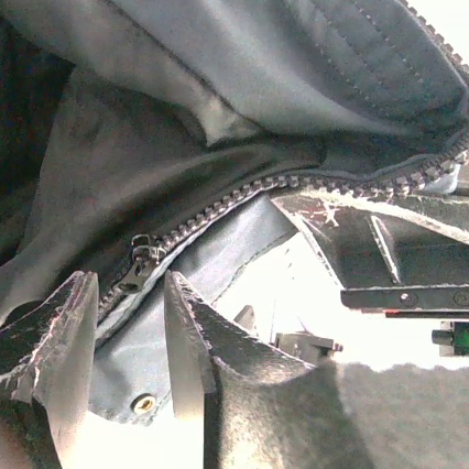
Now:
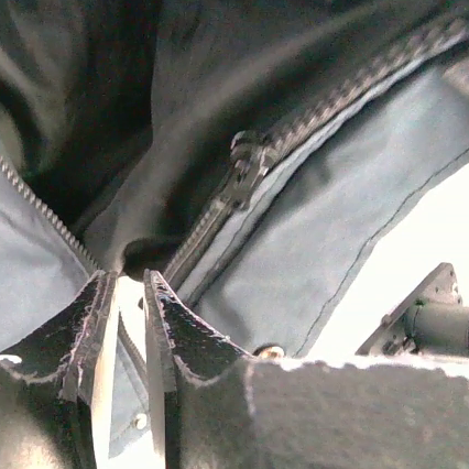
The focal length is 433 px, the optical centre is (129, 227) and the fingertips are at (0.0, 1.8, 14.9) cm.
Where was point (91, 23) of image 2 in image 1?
out of view
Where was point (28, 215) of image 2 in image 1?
out of view
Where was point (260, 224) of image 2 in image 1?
[145, 301]
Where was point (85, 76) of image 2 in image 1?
out of view
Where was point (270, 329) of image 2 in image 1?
[146, 382]
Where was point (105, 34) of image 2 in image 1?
out of view
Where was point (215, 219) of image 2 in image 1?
[111, 300]
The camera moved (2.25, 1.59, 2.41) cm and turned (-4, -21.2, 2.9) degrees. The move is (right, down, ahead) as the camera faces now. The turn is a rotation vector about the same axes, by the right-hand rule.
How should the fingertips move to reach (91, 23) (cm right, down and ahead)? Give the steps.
In image 1: out of view, so can't triangulate
Depth by eye ≈ 20.1 cm
Right of the camera = (x - centre x) · depth / focal length = (91 - 129) · 20.1 / 433 = -1.8 cm
Down from the camera = (y - centre y) · depth / focal length = (23 - 227) · 20.1 / 433 = -9.5 cm
From the fingertips = (right, down, depth) - fingertips = (-1.8, -9.5, 20.1) - (0.0, 1.8, 14.9) = (-1.8, -11.3, 5.2) cm
Between the fingers? no
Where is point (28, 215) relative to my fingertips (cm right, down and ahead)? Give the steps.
In image 1: out of view, so can't triangulate
Depth by eye ≈ 19.9 cm
Right of the camera = (x - centre x) · depth / focal length = (28 - 129) · 19.9 / 433 = -4.6 cm
Down from the camera = (y - centre y) · depth / focal length = (215 - 227) · 19.9 / 433 = -0.6 cm
From the fingertips = (right, down, depth) - fingertips = (-4.6, -0.6, 19.9) - (0.0, 1.8, 14.9) = (-4.6, -2.4, 5.0) cm
Between the fingers? no
